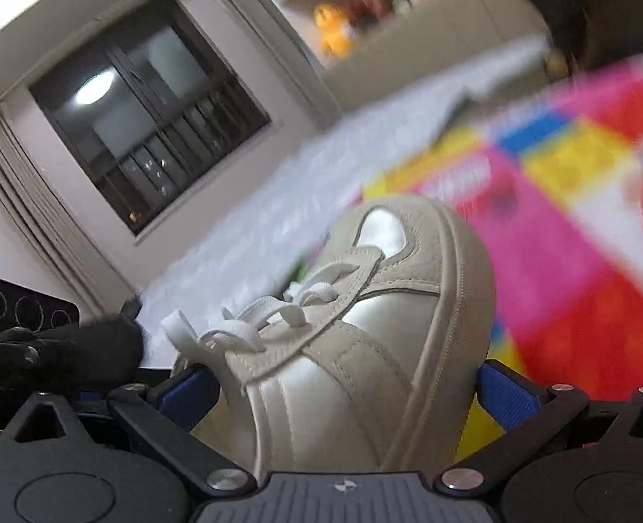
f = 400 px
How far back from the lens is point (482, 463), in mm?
Looking through the camera, point (482, 463) is about 58 millimeters away.

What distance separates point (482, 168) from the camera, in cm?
Looking through the camera, point (482, 168) is about 45.8 centimeters away.

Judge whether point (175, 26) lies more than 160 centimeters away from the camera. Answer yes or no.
Yes

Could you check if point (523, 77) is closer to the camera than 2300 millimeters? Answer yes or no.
Yes

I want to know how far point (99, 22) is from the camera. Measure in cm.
The range from the camera to point (99, 22) is 232.7 centimeters.

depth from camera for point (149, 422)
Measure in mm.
Point (149, 422) lies at roughly 73 millimeters from the camera.

